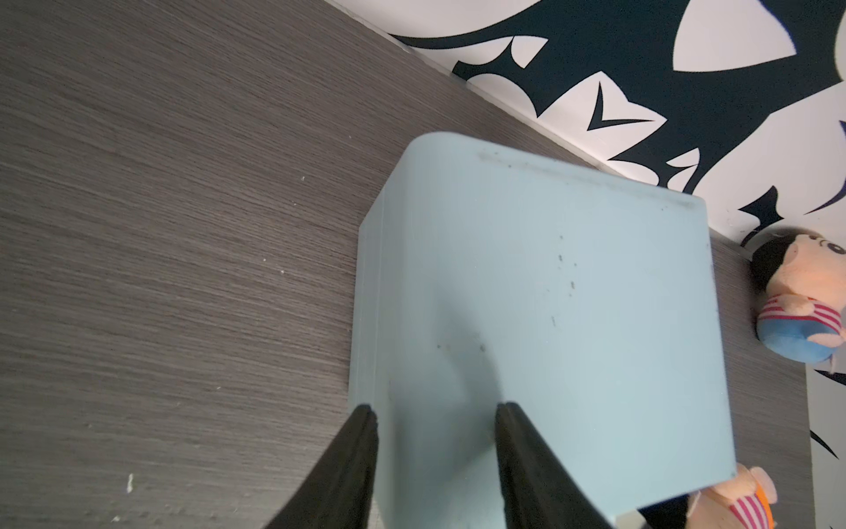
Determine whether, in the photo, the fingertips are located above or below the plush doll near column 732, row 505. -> Above.
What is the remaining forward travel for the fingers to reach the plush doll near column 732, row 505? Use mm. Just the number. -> 89
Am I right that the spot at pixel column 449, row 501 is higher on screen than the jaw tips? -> No.
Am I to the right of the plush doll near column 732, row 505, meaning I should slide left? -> No.
